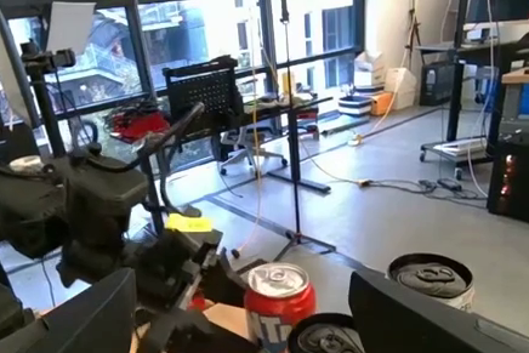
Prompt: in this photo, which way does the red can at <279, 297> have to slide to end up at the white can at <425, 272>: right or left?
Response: Right

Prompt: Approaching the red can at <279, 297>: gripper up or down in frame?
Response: Down

